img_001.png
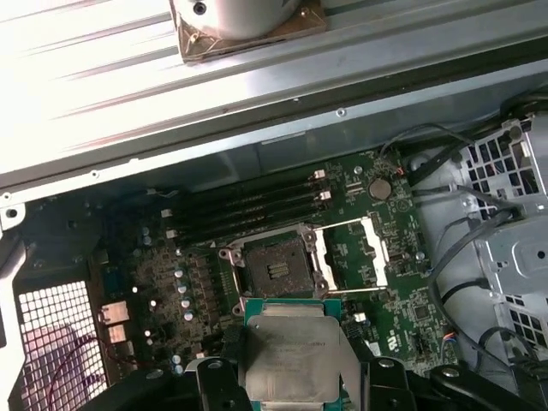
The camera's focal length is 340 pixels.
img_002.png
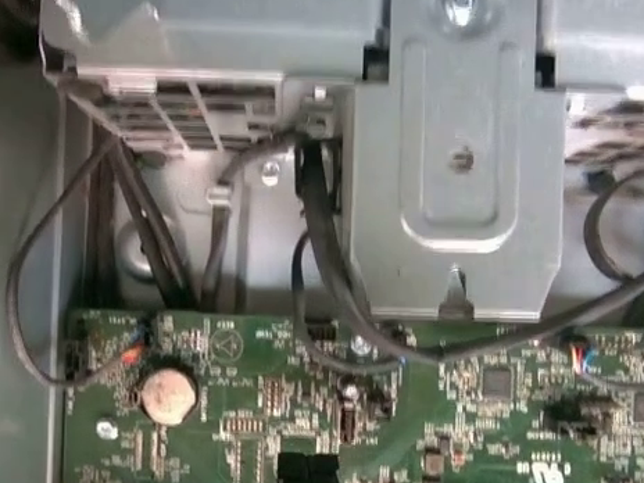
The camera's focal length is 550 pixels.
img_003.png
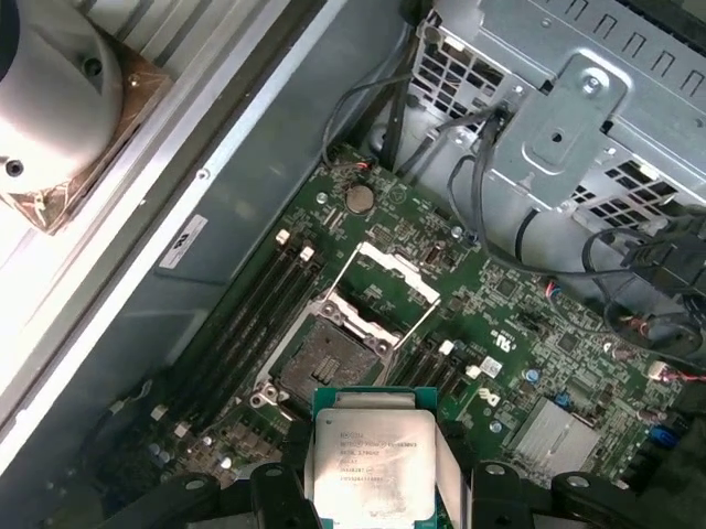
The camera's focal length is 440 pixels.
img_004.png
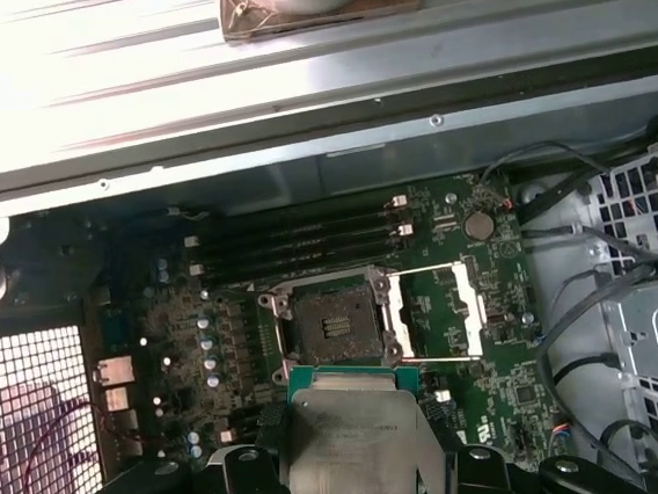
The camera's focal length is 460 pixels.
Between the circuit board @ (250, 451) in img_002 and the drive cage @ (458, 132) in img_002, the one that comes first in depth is the drive cage.
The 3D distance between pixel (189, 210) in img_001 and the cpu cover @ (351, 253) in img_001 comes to 0.16 m.
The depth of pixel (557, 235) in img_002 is 0.13 m.
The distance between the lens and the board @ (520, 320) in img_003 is 0.31 m.
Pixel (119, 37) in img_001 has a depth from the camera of 0.37 m.
